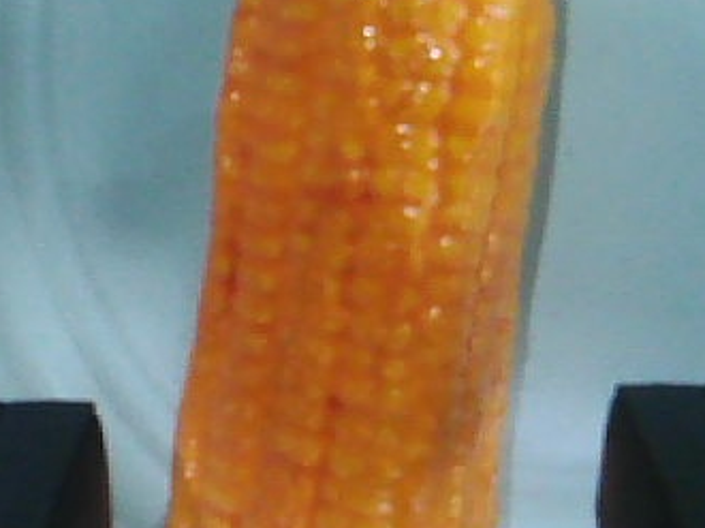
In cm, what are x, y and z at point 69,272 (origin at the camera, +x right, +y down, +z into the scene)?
(-4.6, 0.1, 17.0)

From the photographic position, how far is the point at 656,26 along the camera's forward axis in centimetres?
14.7

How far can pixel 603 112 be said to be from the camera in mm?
151

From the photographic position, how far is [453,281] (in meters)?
0.124

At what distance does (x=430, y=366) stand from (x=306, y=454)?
1.9 cm

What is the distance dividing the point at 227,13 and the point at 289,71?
3.9 centimetres

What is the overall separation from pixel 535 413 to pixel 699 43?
5.9 cm

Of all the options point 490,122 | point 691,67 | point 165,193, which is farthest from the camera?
point 165,193

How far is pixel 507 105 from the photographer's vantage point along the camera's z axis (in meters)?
0.121

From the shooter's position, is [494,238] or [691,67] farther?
[691,67]

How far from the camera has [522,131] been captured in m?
0.125

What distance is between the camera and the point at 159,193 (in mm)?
168

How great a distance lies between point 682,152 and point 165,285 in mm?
82

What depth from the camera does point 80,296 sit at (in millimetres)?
171

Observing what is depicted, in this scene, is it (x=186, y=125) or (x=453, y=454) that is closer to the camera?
(x=453, y=454)

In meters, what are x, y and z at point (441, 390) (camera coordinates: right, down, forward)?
(0.011, 0.015, 0.127)

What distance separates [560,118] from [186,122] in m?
0.058

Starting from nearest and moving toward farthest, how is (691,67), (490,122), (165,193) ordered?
(490,122) → (691,67) → (165,193)

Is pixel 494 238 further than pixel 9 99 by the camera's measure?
No

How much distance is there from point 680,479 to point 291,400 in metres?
0.050

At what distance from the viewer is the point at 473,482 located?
0.132 m

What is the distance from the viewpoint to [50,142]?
0.549 feet

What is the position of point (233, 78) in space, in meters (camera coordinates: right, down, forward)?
(-0.015, -0.023, 0.131)
